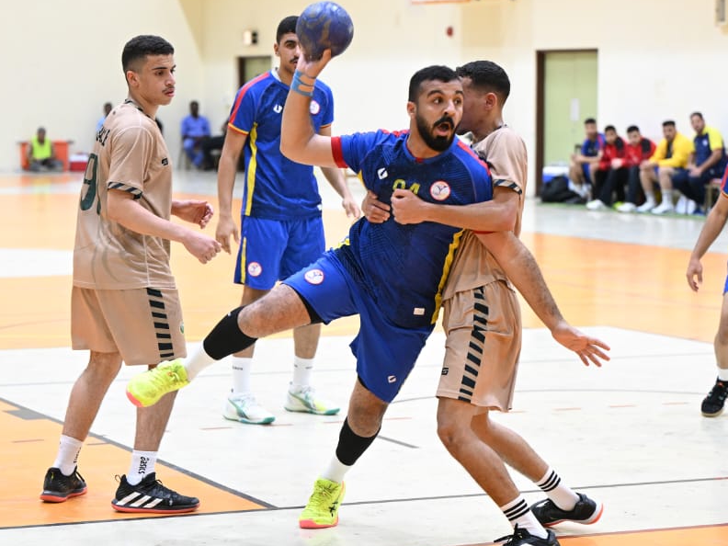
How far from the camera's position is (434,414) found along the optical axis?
855cm

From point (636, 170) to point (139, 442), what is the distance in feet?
64.4

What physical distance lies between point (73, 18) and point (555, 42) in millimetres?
14929

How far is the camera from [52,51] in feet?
122

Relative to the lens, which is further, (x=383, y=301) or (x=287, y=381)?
(x=287, y=381)

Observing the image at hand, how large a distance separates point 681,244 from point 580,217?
488 cm

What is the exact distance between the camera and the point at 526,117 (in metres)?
28.7

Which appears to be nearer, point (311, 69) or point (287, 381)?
point (311, 69)

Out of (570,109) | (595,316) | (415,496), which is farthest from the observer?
(570,109)

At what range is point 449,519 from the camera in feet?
20.3

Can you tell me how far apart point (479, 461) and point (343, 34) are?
1.72 meters

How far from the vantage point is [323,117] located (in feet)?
26.4

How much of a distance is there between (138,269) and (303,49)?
1.37 meters

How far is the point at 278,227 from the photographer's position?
27.8 ft

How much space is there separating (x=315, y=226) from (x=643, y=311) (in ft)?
16.8

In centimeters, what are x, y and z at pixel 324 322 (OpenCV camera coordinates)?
(-16, 20, 586)

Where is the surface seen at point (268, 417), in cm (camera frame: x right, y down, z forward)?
(-53, 81, 816)

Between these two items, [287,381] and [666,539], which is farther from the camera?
[287,381]

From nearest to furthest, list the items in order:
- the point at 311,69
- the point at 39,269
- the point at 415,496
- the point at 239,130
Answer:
the point at 311,69 < the point at 415,496 < the point at 239,130 < the point at 39,269

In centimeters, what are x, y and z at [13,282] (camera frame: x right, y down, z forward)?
(-356, 10, 1476)

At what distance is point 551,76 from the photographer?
2821 centimetres

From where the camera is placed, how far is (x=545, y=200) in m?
27.1

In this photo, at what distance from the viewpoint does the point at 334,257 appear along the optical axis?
19.6 feet
